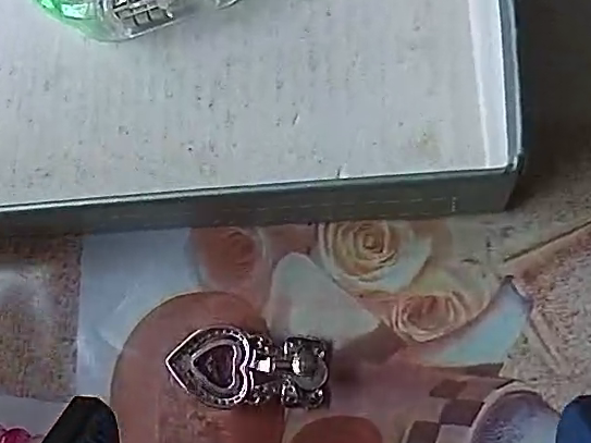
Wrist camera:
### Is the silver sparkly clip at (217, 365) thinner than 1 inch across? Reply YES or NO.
YES

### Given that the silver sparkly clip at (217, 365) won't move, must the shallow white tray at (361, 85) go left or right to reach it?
Left

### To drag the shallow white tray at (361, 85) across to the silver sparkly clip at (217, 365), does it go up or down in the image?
Down

